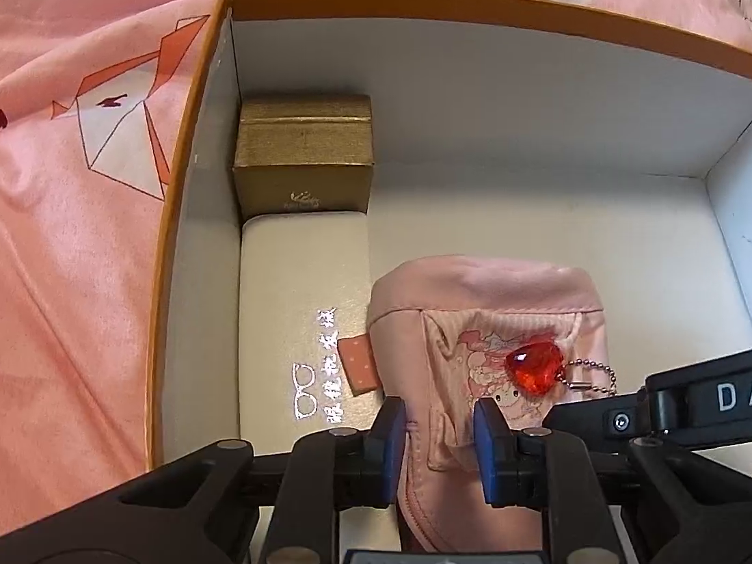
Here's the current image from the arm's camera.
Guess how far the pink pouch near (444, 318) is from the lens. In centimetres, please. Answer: 18
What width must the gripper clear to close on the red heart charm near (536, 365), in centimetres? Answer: 2
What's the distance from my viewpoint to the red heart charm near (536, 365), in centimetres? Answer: 18
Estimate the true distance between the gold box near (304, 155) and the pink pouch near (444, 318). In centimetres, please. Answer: 9
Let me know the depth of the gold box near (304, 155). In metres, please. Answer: 0.20
